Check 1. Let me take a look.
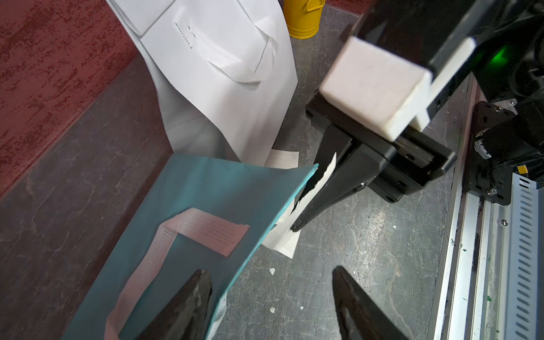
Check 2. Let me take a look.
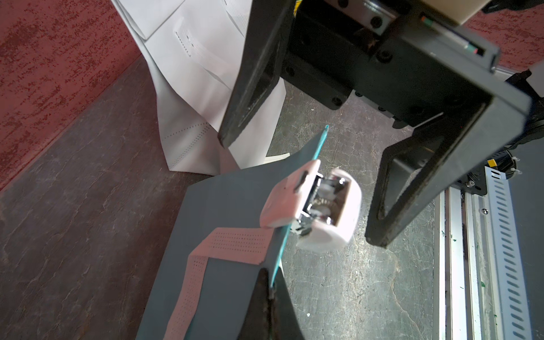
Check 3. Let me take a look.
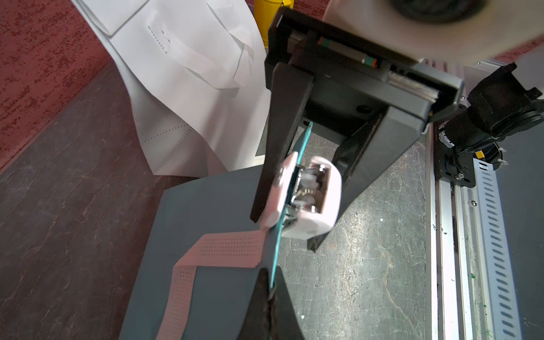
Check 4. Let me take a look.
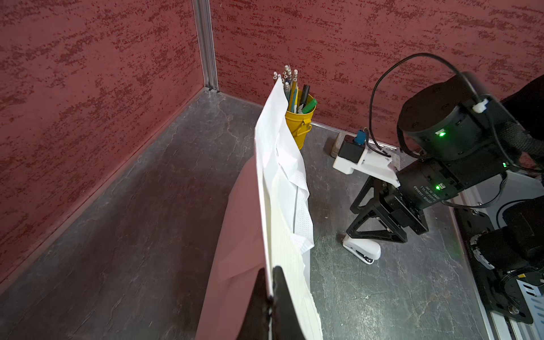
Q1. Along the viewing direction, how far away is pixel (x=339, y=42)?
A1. approximately 48.4cm

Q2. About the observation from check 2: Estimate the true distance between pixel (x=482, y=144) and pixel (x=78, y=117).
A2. approximately 58.8cm

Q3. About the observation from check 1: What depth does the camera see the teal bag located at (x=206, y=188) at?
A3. approximately 19.3cm

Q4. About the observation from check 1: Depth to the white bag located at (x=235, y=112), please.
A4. approximately 24.0cm

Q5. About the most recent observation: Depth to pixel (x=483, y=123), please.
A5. approximately 17.9cm

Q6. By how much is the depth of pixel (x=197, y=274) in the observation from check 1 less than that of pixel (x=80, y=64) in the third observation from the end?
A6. 29.3cm

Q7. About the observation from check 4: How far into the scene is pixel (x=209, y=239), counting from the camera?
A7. approximately 34.5cm

